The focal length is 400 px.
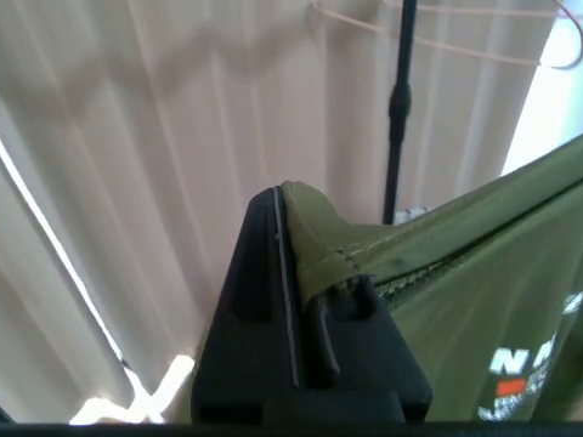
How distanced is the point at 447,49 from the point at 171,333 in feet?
3.212

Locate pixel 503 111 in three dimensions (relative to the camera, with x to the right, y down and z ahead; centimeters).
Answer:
(62.7, -32.0, 124.3)

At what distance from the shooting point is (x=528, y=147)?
1337 mm

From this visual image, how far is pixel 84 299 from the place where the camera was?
810 mm

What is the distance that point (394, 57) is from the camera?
91.0cm

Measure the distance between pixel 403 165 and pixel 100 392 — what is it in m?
1.011

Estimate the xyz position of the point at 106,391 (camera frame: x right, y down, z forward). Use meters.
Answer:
(-0.477, 0.447, 0.985)

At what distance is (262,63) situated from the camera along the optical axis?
0.766m

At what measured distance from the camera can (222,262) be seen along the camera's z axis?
3.151 ft

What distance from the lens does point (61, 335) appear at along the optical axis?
2.803 ft

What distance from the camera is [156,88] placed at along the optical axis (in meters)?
0.681

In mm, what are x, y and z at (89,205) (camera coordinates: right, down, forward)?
(-384, -24, 727)

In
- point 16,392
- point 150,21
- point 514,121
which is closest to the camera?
point 150,21

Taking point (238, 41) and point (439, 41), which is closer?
point (238, 41)

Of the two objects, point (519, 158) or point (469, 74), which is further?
point (519, 158)

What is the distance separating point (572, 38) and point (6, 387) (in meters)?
1.649

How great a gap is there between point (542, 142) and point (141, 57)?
1215 mm

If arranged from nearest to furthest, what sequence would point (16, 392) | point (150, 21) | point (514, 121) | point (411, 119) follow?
point (150, 21) < point (16, 392) < point (411, 119) < point (514, 121)

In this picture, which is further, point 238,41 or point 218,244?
point 218,244

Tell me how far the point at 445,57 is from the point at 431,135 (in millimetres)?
205

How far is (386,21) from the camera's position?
850mm

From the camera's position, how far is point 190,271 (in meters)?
0.911

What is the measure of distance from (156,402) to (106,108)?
799mm
